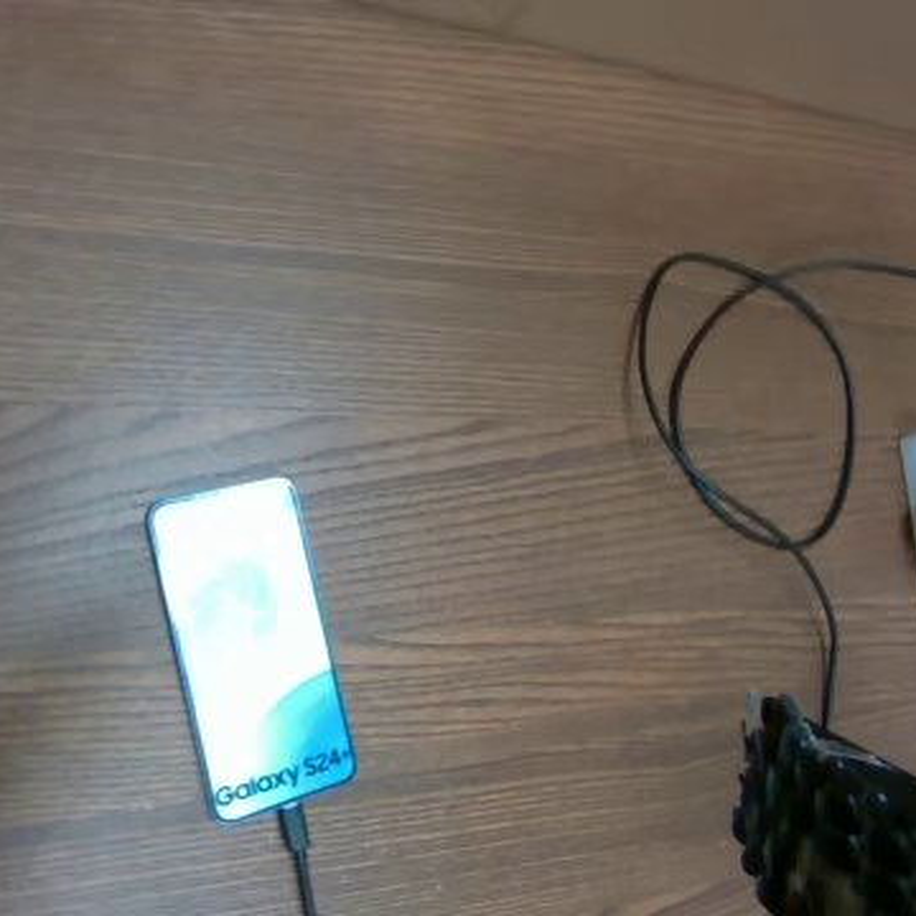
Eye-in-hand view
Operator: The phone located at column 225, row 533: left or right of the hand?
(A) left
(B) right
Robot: A
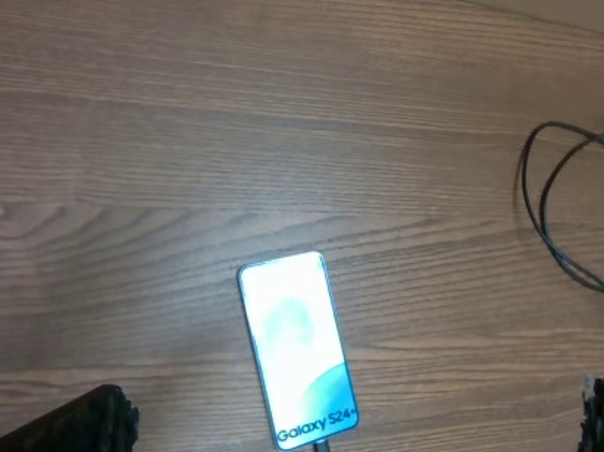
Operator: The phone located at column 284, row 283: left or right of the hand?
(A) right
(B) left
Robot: B
